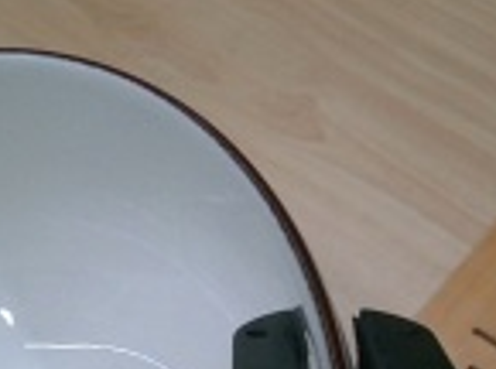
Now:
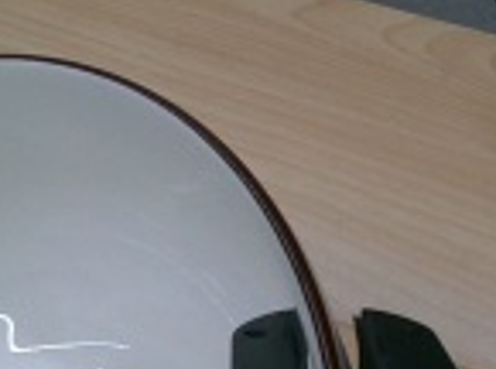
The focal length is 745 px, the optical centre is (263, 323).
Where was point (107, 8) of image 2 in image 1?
out of view
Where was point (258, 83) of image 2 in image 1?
out of view
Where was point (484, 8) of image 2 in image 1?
out of view
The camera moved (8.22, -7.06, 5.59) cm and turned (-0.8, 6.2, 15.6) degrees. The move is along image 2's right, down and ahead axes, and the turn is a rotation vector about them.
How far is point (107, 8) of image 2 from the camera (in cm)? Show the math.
In image 1: out of view, so can't triangulate
Depth ≈ 34.9 cm
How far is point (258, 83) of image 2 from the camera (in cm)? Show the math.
In image 1: out of view, so can't triangulate
Depth ≈ 32.1 cm
